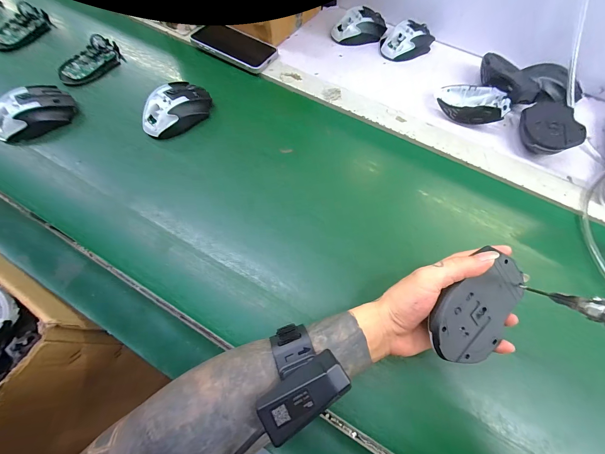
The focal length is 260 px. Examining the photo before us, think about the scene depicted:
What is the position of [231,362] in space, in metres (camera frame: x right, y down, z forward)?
(-0.062, 0.118, 0.223)

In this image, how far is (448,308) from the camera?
0.22 meters

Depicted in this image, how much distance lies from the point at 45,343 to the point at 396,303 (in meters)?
0.32

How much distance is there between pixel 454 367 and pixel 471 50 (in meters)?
0.61

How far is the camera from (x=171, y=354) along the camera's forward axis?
10.67 inches

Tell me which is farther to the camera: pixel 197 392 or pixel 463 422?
pixel 463 422

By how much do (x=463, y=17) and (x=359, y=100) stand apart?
0.992ft

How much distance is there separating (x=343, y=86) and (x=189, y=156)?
30.0 centimetres

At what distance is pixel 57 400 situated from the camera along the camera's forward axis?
0.27 m

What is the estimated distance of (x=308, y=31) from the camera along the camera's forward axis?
1.760 feet

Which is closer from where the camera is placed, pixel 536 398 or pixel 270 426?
pixel 270 426

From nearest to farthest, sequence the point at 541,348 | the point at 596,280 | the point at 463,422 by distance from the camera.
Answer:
1. the point at 463,422
2. the point at 541,348
3. the point at 596,280

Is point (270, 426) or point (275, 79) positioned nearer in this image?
point (270, 426)

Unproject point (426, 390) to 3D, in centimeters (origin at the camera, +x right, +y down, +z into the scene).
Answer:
(13.3, 17.6, 27.5)

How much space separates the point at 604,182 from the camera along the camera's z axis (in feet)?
1.28

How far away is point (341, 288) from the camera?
334mm

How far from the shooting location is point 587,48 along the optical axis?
1.448ft

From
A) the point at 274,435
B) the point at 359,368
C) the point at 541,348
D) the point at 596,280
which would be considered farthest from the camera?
the point at 596,280

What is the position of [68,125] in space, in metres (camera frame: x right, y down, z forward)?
(-0.369, -0.160, 0.404)

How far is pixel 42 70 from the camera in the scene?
469 mm

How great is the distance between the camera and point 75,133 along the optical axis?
1.305 ft

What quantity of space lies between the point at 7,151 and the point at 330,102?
0.51 metres

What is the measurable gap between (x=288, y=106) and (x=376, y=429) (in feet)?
1.53
